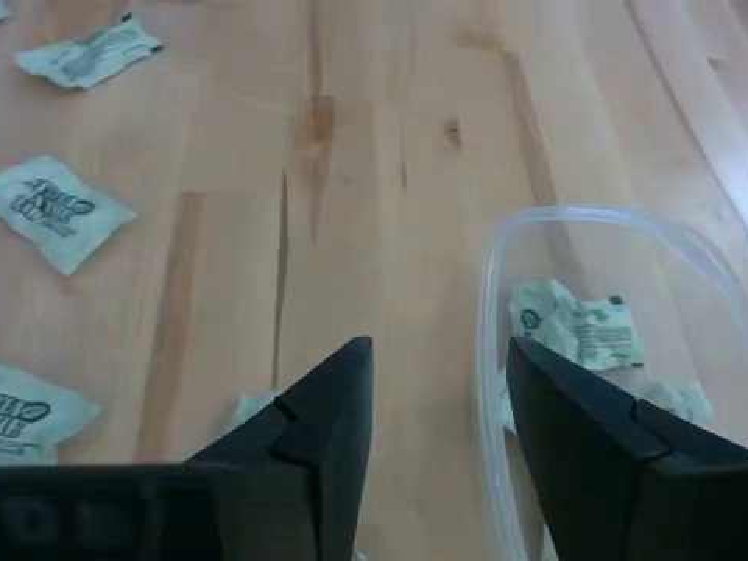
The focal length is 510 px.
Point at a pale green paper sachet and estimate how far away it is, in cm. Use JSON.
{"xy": [80, 63], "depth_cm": 24.1}
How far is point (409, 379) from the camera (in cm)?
19.4
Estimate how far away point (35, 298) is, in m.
0.19
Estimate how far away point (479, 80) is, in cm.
28.5
